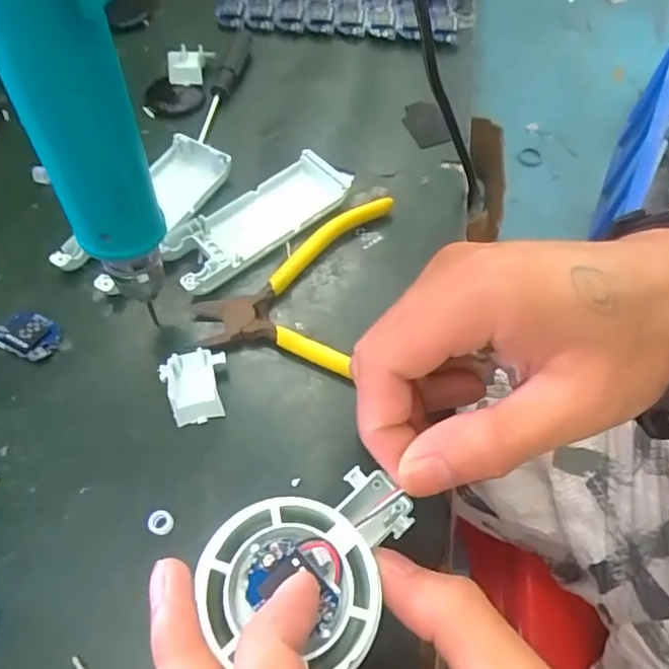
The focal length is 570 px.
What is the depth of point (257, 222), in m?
0.300
